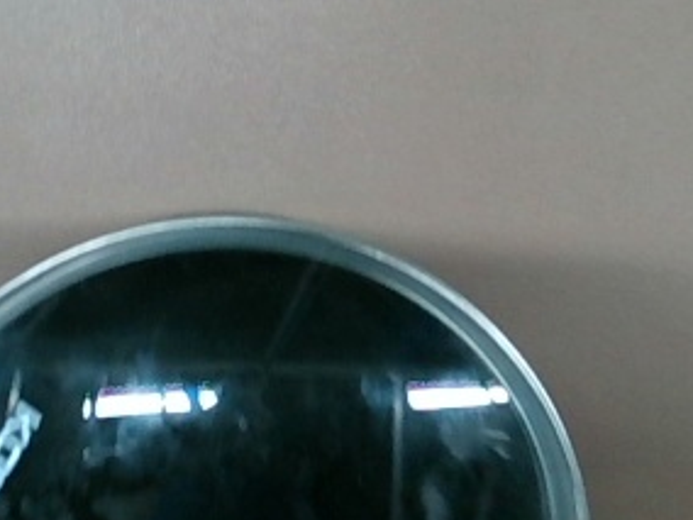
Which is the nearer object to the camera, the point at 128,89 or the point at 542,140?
the point at 128,89

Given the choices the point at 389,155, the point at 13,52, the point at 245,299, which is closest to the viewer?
the point at 245,299

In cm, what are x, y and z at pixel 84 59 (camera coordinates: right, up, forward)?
(-7.8, 6.0, 27.7)

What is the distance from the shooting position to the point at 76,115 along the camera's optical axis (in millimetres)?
279

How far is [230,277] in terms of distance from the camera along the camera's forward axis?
0.218 m

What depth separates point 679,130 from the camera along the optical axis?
1.021ft

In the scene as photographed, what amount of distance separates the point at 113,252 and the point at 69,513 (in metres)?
0.061

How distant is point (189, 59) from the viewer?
0.282m

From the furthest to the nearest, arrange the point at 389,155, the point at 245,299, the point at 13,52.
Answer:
the point at 389,155, the point at 13,52, the point at 245,299

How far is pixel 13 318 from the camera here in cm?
20.4

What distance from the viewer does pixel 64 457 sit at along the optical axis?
0.685 ft

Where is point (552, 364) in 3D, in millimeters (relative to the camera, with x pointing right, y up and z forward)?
(66, -34, 315)

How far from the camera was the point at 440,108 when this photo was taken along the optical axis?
0.297 meters

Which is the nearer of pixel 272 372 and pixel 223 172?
pixel 272 372

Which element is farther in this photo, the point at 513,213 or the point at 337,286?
the point at 513,213

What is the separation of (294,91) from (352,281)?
0.089m

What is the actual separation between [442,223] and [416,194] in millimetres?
13

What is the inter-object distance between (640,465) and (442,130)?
131 mm

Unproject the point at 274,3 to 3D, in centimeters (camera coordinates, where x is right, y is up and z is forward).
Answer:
(-2.2, 7.7, 28.5)

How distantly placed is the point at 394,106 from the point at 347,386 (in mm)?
104

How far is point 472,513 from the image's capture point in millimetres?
233

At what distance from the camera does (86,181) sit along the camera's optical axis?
28.2 centimetres
